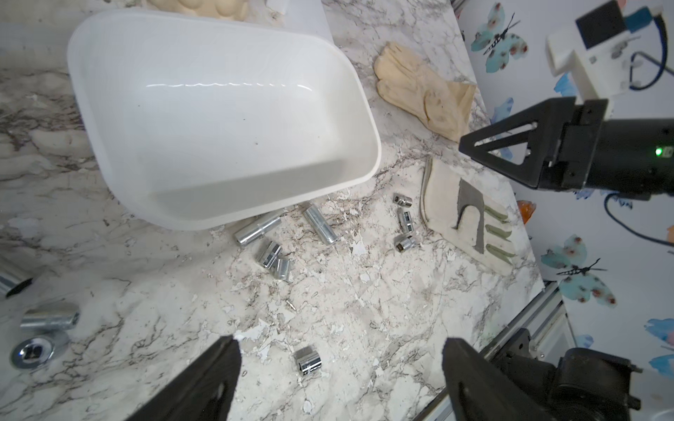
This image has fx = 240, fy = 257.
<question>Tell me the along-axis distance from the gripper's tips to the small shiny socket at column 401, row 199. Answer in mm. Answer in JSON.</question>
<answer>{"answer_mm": 274}</answer>
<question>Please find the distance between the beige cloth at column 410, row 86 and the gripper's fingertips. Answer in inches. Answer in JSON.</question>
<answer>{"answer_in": 17.5}</answer>
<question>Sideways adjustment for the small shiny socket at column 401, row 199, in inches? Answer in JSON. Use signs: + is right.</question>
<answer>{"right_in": 3.8}</answer>
